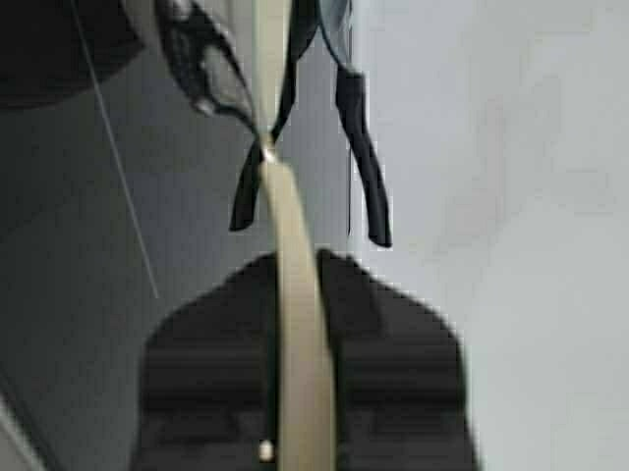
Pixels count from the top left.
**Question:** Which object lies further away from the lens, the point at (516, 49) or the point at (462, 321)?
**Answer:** the point at (462, 321)

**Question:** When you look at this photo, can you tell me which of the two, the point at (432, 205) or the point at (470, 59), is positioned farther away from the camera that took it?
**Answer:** the point at (432, 205)

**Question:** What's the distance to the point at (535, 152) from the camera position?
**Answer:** 80.0 cm

